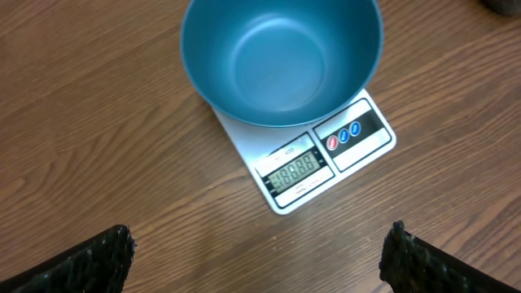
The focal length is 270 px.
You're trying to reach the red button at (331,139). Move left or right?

Going by the photo, right.

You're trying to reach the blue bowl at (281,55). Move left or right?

Going by the photo, right.

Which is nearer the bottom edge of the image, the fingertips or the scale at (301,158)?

The fingertips are closer to the bottom edge than the scale at (301,158).

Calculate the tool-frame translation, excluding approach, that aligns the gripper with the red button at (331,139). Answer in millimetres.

It's 74 mm right and 43 mm down in the gripper's frame.

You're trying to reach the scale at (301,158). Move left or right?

Going by the photo, right.

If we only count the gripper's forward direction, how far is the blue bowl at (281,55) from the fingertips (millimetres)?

225 mm ahead.

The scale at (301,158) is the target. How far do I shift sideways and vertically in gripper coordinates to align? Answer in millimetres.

Aligning the claw with the scale at (301,158) in the tool frame takes 42 mm right and 60 mm down.

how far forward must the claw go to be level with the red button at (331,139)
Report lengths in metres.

Something like 0.183 m.

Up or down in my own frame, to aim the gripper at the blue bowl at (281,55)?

For pointing at the blue bowl at (281,55), the required vertical shift in gripper coordinates is up.

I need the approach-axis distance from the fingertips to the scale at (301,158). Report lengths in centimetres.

Roughly 17.3 cm.

